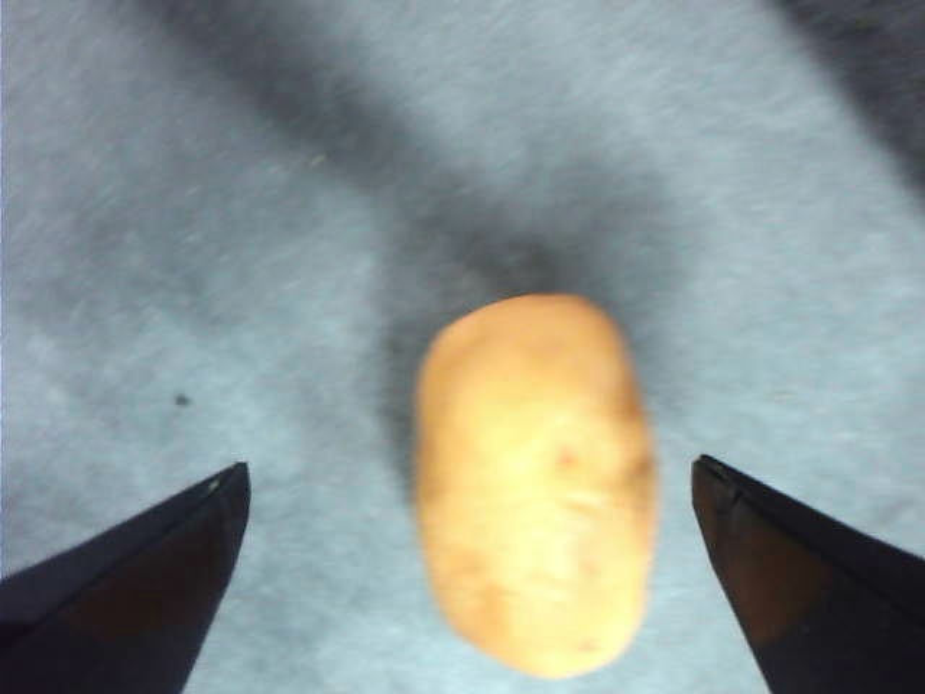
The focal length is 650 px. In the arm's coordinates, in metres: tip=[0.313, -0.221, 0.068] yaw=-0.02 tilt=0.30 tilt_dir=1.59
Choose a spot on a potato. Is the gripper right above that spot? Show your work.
Potato: pixel (535, 466)
Spot straight below the gripper: (473, 473)
Error right in the picture ≈ 0.013 m
Error up in the picture ≈ 0.002 m
Picture right, in the arm's axes = (cos(yaw), sin(yaw)) = (cos(-0.02), sin(-0.02)) = (1.000, -0.020)
Picture up, in the arm's axes = (-sin(yaw), cos(yaw)) = (0.020, 1.000)
Move = error right × picture right + error up × picture up = 0.013 × (1.000, -0.020) + 0.002 × (0.020, 1.000) = (0.013, 0.002) m
New position = tip + move = (0.313, -0.221) + (0.013, 0.002) = (0.326, -0.219) m
Distance to move = √(0.013² + 0.002²) = 0.013 m
Lined up (within 0.02 m)? 0.013 < 0.02, so yes
